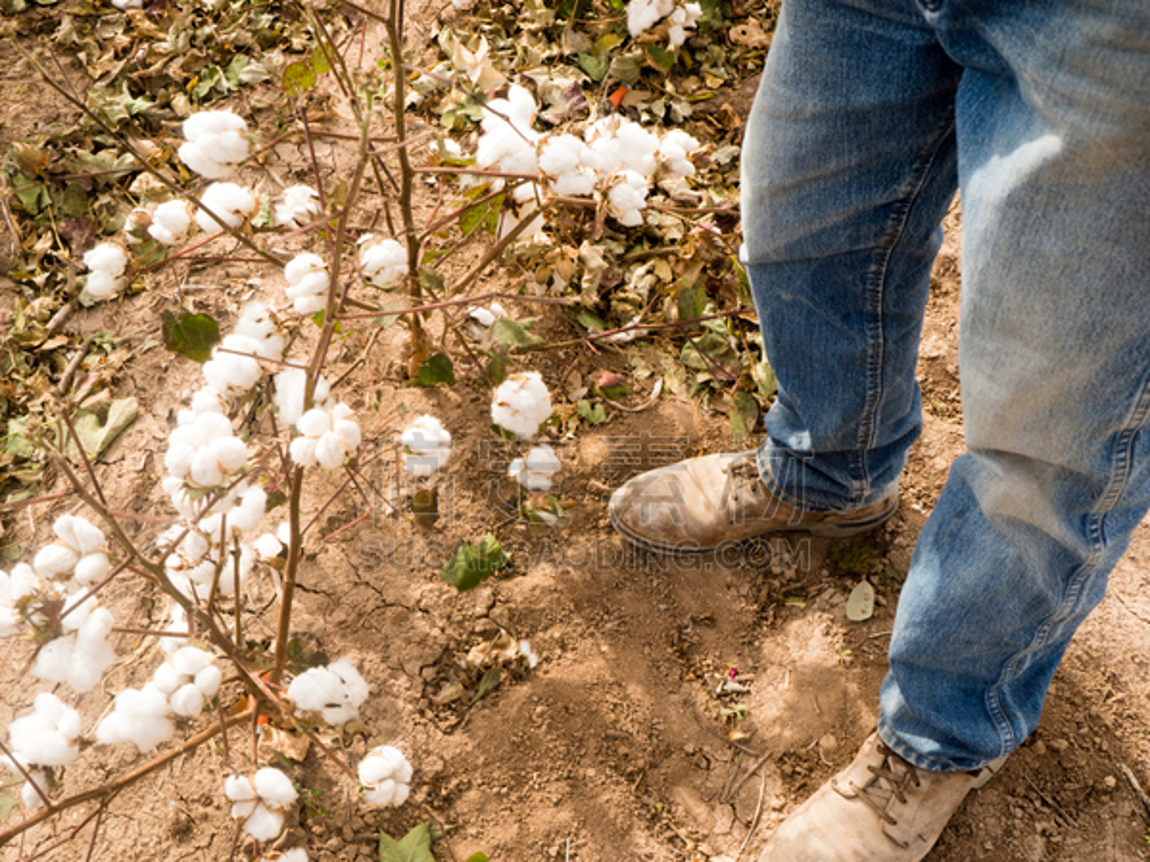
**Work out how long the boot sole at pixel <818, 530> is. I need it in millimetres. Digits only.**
286

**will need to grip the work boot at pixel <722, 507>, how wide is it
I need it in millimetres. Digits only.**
97

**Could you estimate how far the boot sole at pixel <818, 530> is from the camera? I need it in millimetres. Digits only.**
1093

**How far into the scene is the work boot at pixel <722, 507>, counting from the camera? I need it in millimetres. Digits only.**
1072

